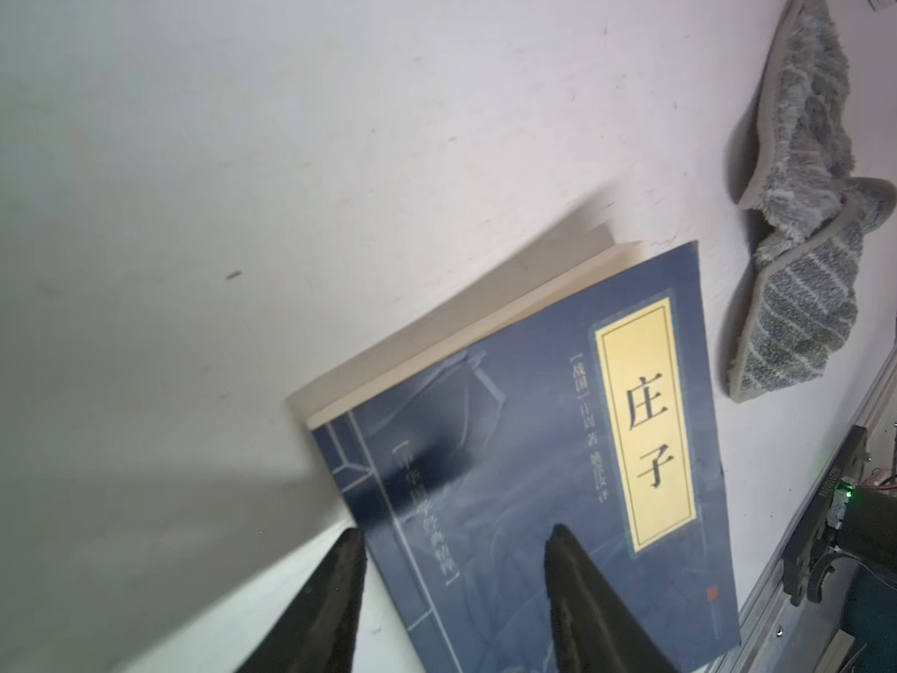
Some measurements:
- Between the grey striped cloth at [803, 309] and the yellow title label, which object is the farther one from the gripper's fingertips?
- the grey striped cloth
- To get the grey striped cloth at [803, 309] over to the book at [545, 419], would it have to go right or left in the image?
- left
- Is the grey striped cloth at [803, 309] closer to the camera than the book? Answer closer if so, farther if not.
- farther
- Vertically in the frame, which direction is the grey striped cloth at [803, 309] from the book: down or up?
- up
